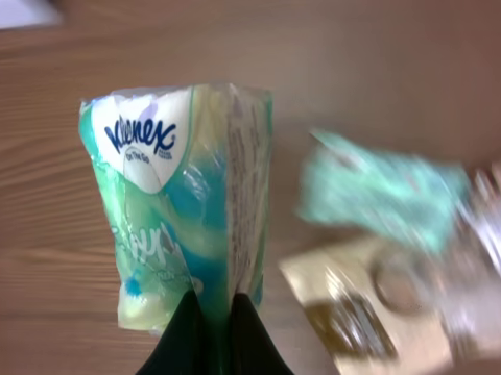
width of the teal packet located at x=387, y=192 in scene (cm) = 6.7
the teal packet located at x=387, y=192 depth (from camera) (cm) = 27.8
